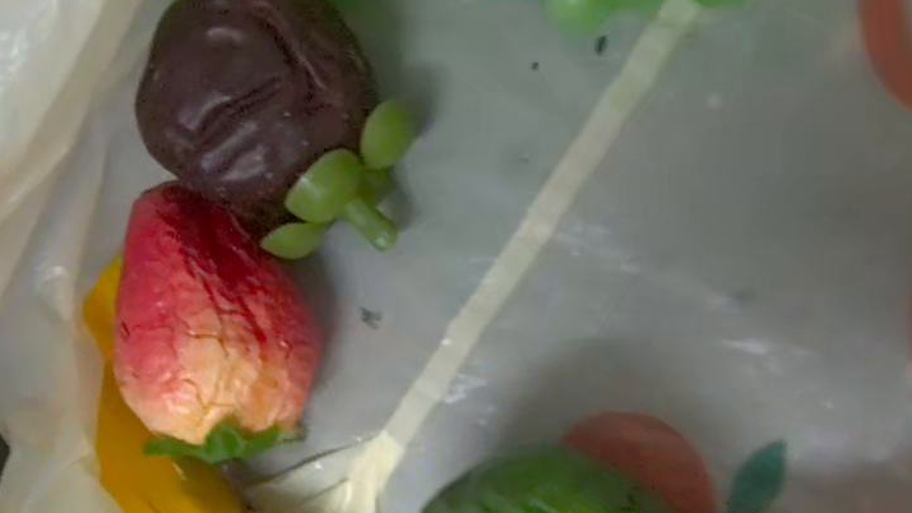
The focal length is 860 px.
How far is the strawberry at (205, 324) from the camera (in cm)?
21.1
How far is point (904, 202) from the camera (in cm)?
19.1
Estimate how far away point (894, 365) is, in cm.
19.1
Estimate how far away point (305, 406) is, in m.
0.23
